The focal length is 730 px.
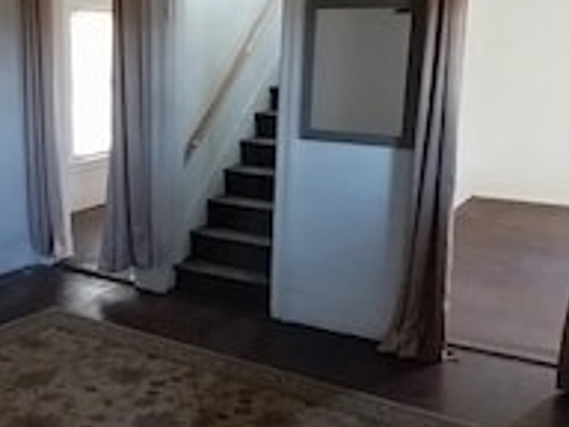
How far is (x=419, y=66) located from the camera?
3774 millimetres

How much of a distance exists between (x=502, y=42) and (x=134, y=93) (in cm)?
453

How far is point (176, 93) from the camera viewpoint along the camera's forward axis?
4.48 m

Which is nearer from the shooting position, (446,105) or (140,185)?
(446,105)

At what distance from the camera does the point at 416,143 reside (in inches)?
148

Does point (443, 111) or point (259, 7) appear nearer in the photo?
point (443, 111)

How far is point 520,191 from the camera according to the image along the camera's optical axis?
314 inches

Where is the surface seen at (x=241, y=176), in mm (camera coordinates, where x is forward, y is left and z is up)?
(5150, 340, 262)

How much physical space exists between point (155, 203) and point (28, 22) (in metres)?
1.48

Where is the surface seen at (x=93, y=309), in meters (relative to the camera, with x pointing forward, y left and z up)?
(4.38, 1.20, -0.59)

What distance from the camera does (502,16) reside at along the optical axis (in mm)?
7658

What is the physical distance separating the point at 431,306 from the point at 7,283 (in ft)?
8.94

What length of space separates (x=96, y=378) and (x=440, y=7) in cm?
238

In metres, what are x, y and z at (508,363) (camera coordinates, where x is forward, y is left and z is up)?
(3.98, -1.08, -0.75)

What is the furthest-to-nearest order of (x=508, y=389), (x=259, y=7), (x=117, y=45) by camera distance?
(x=259, y=7), (x=117, y=45), (x=508, y=389)

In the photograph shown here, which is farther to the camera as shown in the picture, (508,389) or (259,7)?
(259,7)

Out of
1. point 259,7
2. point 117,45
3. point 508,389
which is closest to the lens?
point 508,389

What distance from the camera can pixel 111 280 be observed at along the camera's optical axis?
16.1ft

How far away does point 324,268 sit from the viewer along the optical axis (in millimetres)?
4243

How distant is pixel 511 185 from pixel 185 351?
5117mm

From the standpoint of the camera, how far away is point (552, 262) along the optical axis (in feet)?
19.1

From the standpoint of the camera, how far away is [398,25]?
3.79 meters

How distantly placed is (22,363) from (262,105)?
2.81 meters
